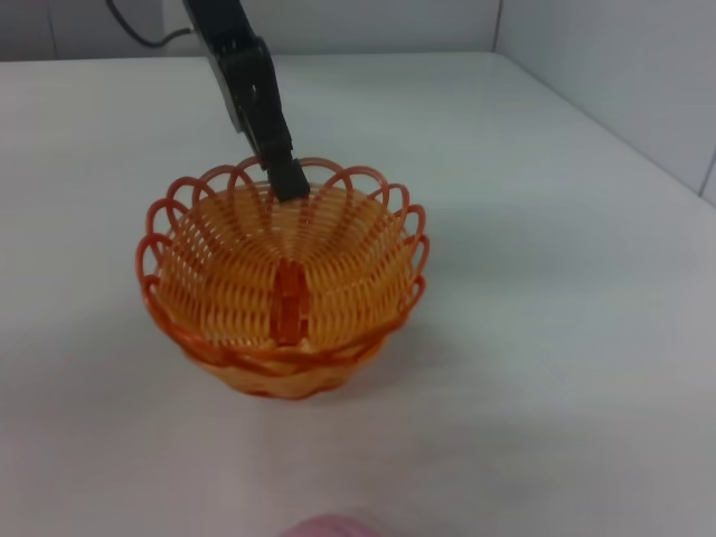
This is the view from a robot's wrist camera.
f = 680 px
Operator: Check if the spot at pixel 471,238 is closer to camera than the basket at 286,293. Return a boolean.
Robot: false
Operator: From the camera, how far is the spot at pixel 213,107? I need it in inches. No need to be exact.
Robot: roughly 25 inches
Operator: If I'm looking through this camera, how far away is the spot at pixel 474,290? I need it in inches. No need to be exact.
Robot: roughly 16 inches
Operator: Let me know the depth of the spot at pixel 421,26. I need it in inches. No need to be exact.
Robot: roughly 31 inches
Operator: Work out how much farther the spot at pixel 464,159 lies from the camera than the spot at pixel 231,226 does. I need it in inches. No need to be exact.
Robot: roughly 8 inches
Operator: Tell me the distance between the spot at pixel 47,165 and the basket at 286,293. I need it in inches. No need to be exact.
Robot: roughly 10 inches
